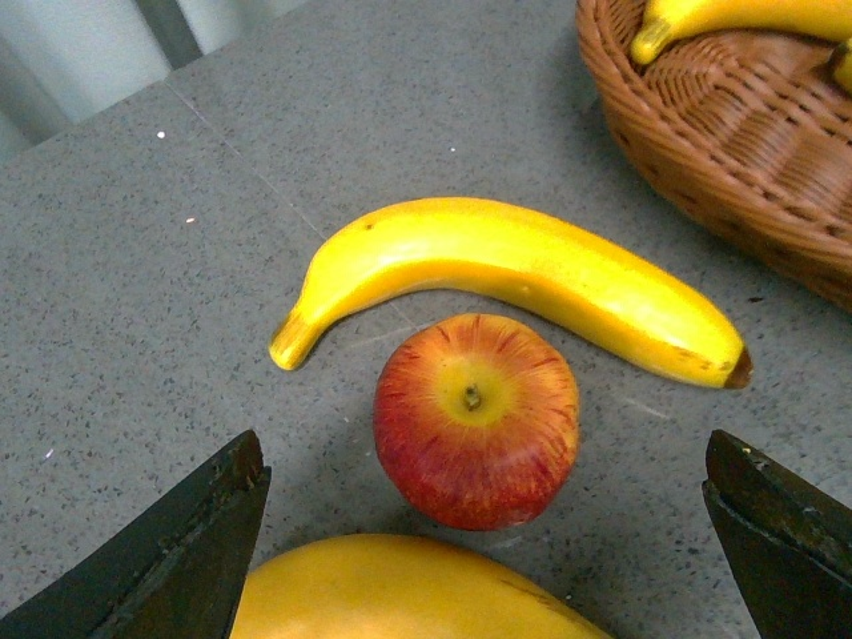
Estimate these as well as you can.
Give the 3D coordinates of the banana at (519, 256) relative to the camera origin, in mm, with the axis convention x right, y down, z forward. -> (38, -29, 215)
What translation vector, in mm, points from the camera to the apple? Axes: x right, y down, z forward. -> (15, 22, 159)
